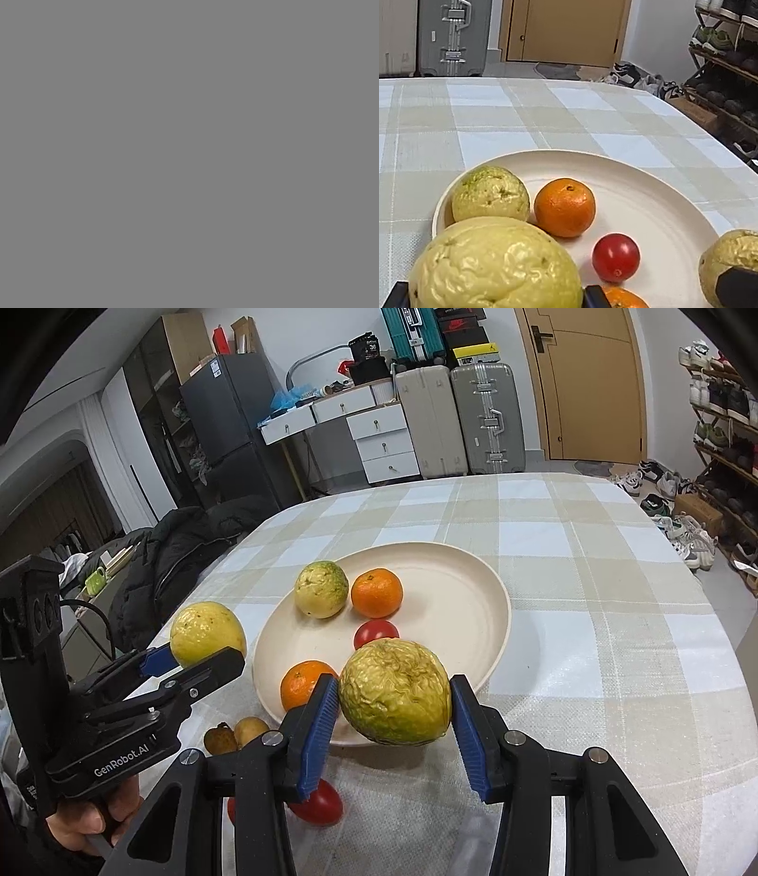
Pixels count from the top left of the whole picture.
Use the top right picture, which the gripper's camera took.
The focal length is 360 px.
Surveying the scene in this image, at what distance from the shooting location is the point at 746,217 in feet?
1.228

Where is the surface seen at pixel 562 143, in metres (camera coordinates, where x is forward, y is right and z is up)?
(0.418, -0.007, 0.012)

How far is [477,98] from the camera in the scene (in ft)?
1.593

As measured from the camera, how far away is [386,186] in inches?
11.20

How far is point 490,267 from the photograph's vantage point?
3.70 inches

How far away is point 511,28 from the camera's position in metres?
1.980

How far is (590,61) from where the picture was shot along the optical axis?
7.511 feet

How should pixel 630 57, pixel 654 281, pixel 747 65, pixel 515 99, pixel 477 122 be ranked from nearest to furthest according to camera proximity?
1. pixel 654 281
2. pixel 477 122
3. pixel 515 99
4. pixel 747 65
5. pixel 630 57

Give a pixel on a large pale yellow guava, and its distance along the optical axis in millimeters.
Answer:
(495, 294), 88 millimeters

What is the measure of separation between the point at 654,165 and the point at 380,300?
334 millimetres

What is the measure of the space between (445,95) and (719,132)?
1.640 m

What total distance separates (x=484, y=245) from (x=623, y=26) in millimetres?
2359

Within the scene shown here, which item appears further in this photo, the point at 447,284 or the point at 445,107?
the point at 445,107

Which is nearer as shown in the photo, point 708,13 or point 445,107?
point 445,107

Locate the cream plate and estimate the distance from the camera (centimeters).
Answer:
(670, 205), 31.2 centimeters

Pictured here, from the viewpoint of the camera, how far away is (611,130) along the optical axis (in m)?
0.488

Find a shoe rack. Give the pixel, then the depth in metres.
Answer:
[756,26], 1.531 metres

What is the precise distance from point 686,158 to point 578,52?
1.871 metres

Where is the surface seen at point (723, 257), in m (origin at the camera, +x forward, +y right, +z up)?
(0.165, 0.081, -0.049)

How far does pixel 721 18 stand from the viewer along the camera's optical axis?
1.692 meters
